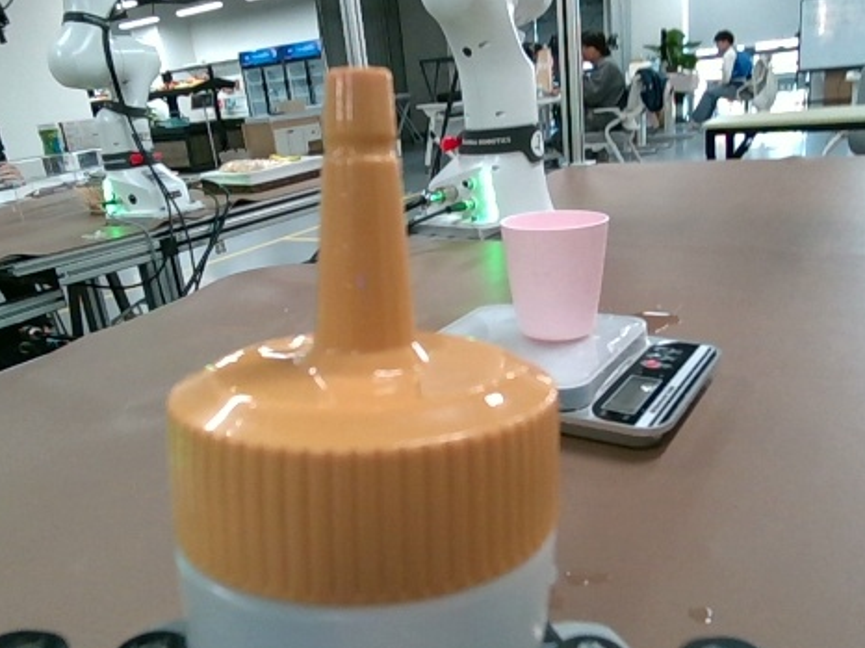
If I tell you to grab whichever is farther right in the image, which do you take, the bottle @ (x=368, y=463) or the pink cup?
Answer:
the pink cup
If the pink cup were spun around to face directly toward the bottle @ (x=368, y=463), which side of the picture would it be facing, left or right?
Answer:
left
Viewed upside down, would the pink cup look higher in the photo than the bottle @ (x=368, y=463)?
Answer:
no
